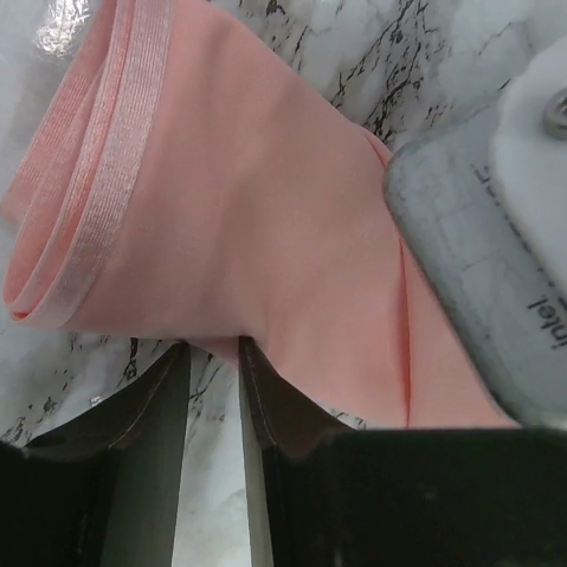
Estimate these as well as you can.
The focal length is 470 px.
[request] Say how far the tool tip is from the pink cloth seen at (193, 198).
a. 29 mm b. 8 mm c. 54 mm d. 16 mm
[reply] c.
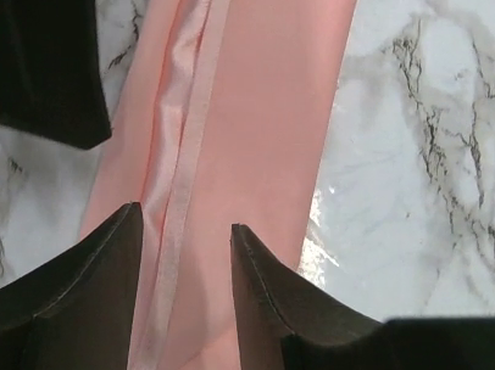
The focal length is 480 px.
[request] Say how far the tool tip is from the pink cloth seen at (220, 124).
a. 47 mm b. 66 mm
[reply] b.
